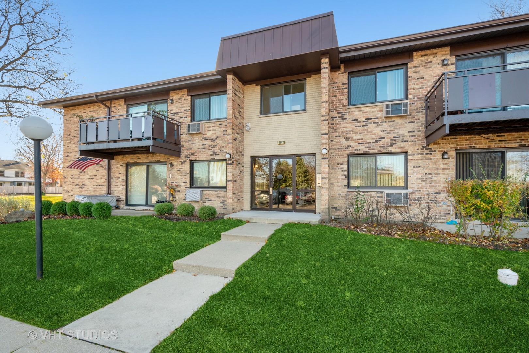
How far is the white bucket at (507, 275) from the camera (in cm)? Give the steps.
Edge pixels: (497, 277), (518, 277)
True size ~ 29.5 cm
Size in pixels = 518 - 497 = 21 px
Focal length ~ 240 px
Distance = focal length * true size / size in pixels = 240 * 29.5 / 21 = 337.1 cm
